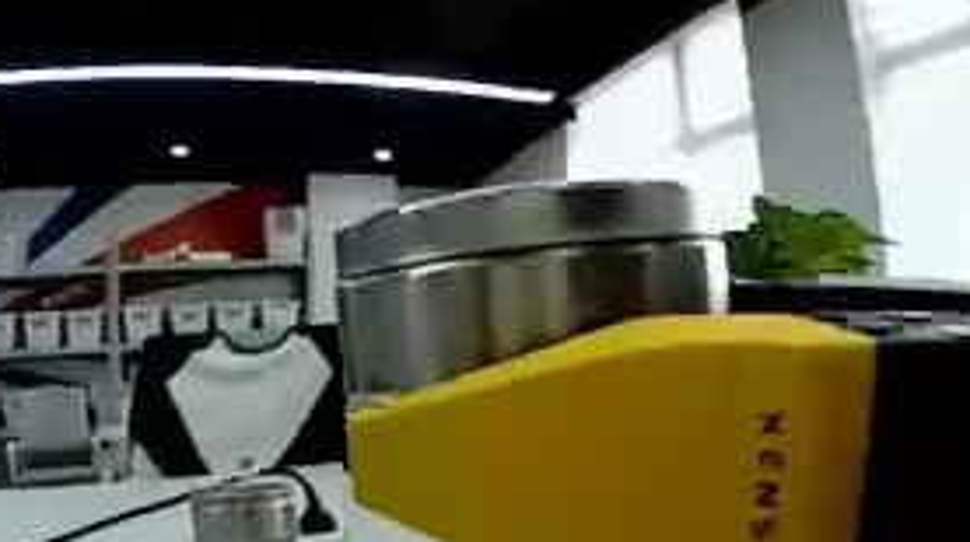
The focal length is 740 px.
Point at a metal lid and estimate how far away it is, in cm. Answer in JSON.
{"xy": [516, 215], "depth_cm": 7.3}
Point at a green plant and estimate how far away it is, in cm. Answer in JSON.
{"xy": [789, 243], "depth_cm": 96.5}
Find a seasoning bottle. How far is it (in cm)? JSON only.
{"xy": [243, 519], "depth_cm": 25.4}
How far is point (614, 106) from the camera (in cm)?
417.5
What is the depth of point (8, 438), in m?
3.53
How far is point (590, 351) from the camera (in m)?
0.06
